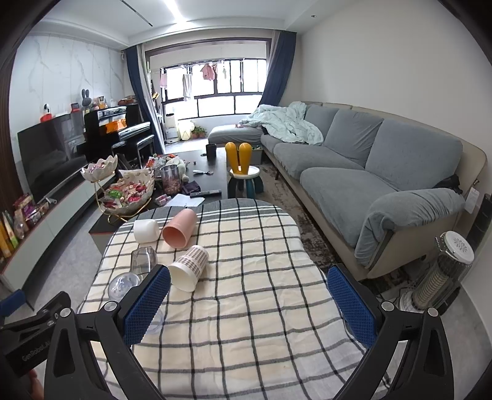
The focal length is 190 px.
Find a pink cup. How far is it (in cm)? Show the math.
Position in the image: (176, 232)
Endpoints: (169, 221), (192, 233)
Span in the image = √((192 − 169)² + (233 − 221)²) = 26 px
Physical span ≈ 6.8 cm
Distance = focal length × physical span ÷ span in the image = 190 × 6.8 ÷ 26 = 49.7 cm
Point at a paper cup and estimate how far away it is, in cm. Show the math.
Position in the image: (188, 267)
Endpoints: (175, 260), (201, 273)
Span in the image = √((201 − 175)² + (273 − 260)²) = 29 px
Physical span ≈ 5.9 cm
Distance = focal length × physical span ÷ span in the image = 190 × 5.9 ÷ 29 = 38.7 cm
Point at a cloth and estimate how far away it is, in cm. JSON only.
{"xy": [260, 317], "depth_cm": 32.1}
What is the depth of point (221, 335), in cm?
28.8
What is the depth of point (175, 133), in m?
4.34
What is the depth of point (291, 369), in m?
0.23
